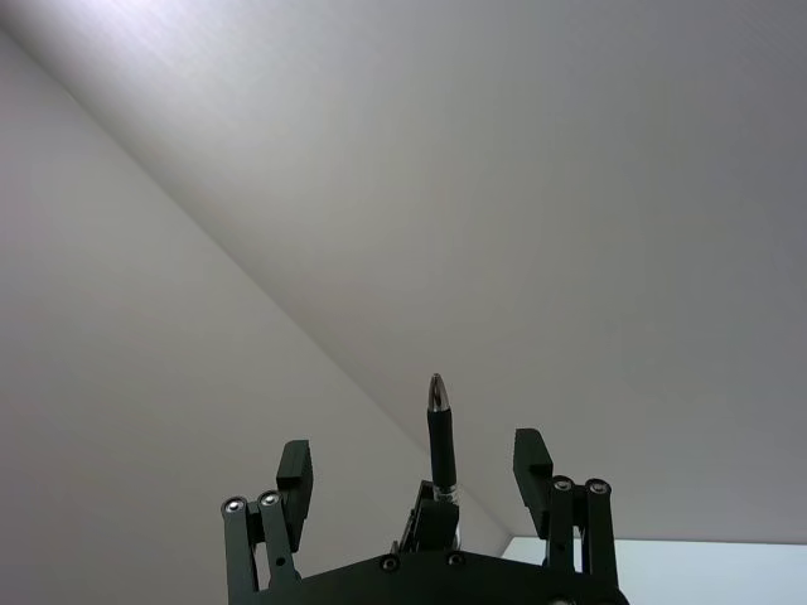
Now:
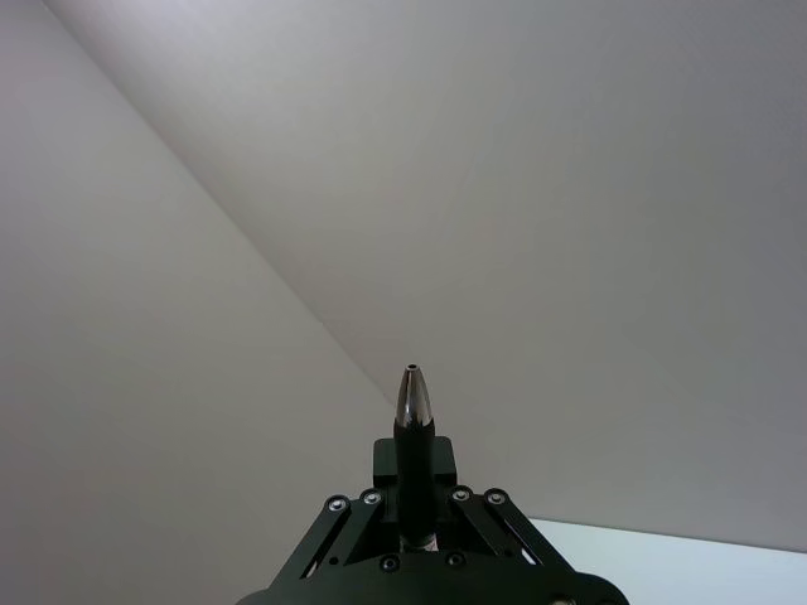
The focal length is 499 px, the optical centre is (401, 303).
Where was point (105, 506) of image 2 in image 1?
[155, 553]
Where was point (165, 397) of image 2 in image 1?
[203, 448]
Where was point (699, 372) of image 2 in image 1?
[675, 385]
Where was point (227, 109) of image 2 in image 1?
[245, 185]
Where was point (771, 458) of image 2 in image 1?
[750, 457]
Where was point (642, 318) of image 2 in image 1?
[620, 341]
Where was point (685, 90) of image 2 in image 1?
[620, 158]
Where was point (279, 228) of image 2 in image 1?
[296, 284]
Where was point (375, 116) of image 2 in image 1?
[375, 186]
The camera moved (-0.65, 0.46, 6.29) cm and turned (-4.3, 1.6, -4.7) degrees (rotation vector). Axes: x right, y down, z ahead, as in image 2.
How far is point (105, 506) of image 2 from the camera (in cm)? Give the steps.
Same point in image 1: (155, 553)
Lens distortion: small
With the camera's turn undone = (155, 553) rotated by (4.3, -1.6, 4.7) degrees = (128, 490)
Disparity in x = 128 - 105 = 23 px
Pixels from centre = 128 - 401 = -273 px
Depth = (focal length * move right - pixels from centre * move ahead) / disparity = (499 * (-0.65) - (-273) * 6.29) / 23 = (-324.35 - (-1717.17)) / 23 = 1392.82 / 23 = 60.6 cm
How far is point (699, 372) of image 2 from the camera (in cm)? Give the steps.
Same point in image 1: (675, 385)
Lens distortion: small
With the camera's turn undone = (675, 385) rotated by (4.3, -1.6, 4.7) degrees = (648, 367)
Disparity in x = 648 - 699 = -51 px
Pixels from centre = 648 - 401 = 247 px
Depth = (focal length * move right - pixels from centre * move ahead) / disparity = (499 * (-0.65) - 247 * 6.29) / (-51) = (-324.35 - 1553.63) / (-51) = -1877.98 / (-51) = 36.8 cm
